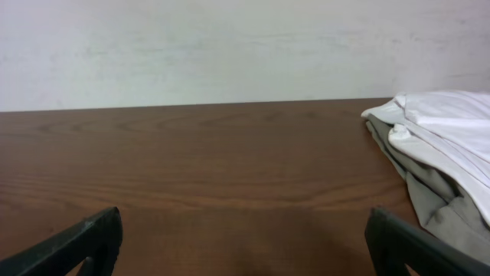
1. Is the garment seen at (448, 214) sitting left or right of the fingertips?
It's right for the garment seen at (448, 214).
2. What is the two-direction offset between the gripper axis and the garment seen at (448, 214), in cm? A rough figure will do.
It's 21 cm to the right and 11 cm down.
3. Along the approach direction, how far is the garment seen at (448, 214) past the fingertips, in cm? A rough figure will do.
13 cm from the fingertips.
